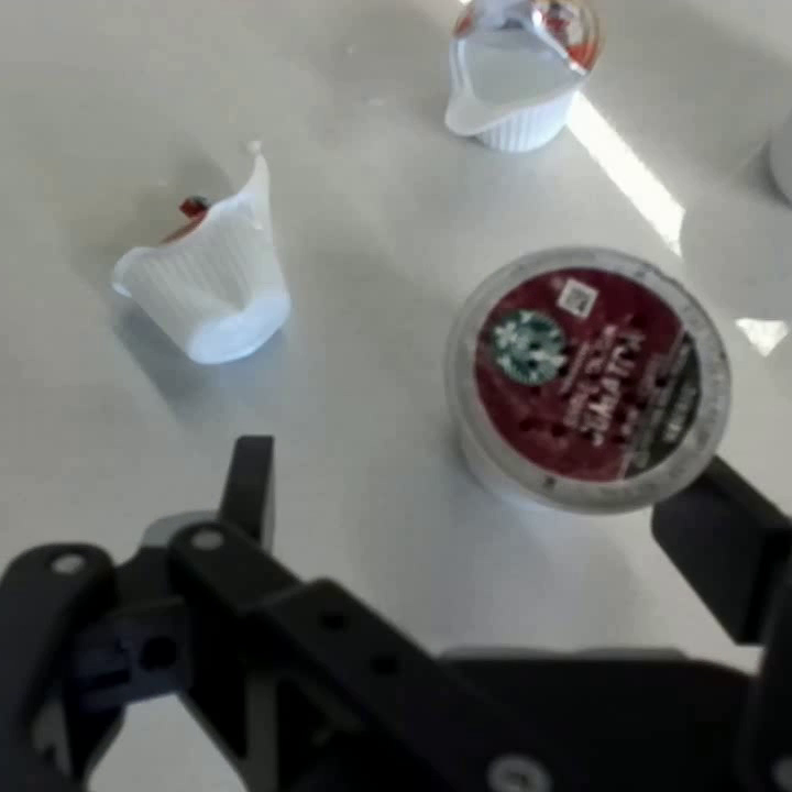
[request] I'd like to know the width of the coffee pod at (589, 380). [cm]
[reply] That'd be about 4.9 cm.
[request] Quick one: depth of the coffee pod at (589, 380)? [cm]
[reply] The camera is 14.8 cm from the coffee pod at (589, 380).
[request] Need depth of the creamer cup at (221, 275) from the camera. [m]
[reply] Estimated at 0.186 m.
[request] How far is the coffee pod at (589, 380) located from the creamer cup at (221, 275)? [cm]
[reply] Estimated: 8.5 cm.
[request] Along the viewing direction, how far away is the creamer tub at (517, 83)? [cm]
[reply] That's 18.1 cm.
